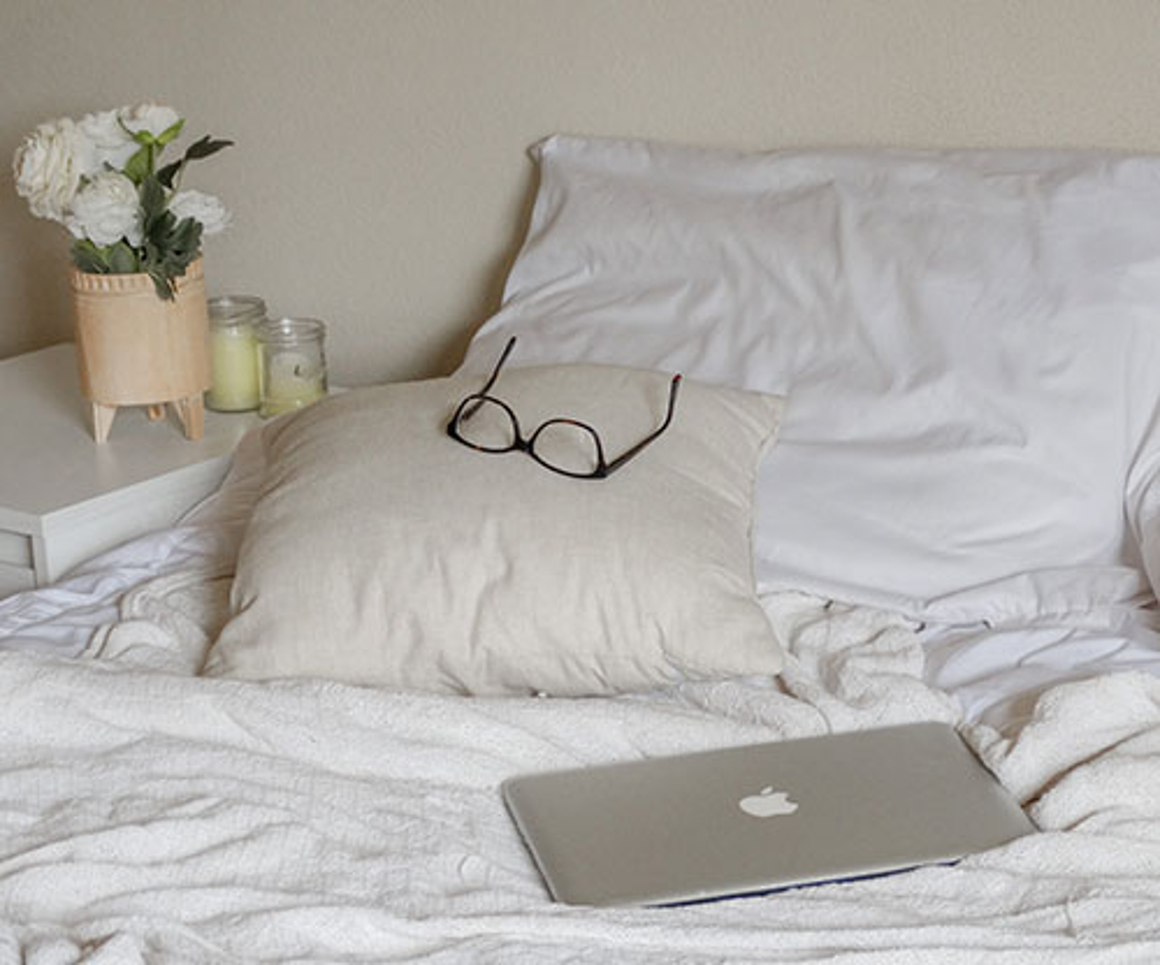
depth check: the white flower bouquet at (121, 191) vs the beige linen cushion at (504, 543), which is farther
(A) the beige linen cushion
(B) the white flower bouquet
Answer: (B)
depth check: the eyeglasses at (546, 439) vs the glass jar candle at (233, 351), which is farther
(A) the glass jar candle
(B) the eyeglasses
Answer: (A)
depth check: point (263, 126) vs point (813, 750), which is farther
(A) point (813, 750)
(B) point (263, 126)
Answer: (B)
depth check: point (648, 339) vs the laptop at (759, 817), which is farther
(A) the laptop at (759, 817)
(B) point (648, 339)
Answer: (B)
I want to know how far the glass jar candle at (233, 351) is from the beige linen cushion at (504, 543).
(A) 2.2 feet
(B) 1.1 feet
Answer: (A)
From the camera, how far is point (388, 543)?
(A) 9.9 feet
(B) 15.9 feet
(C) 6.1 feet
Answer: (C)
